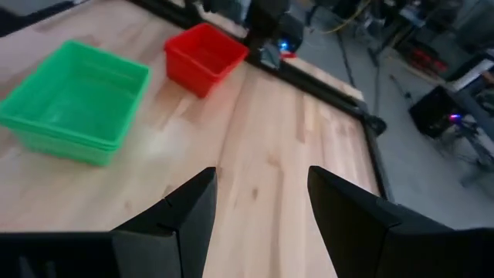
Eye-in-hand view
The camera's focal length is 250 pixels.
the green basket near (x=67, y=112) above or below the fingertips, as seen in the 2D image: above
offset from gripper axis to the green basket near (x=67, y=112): 10.1 inches left, then 1.3 inches down
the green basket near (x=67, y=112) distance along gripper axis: 9.4 inches
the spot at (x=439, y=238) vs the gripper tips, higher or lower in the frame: lower
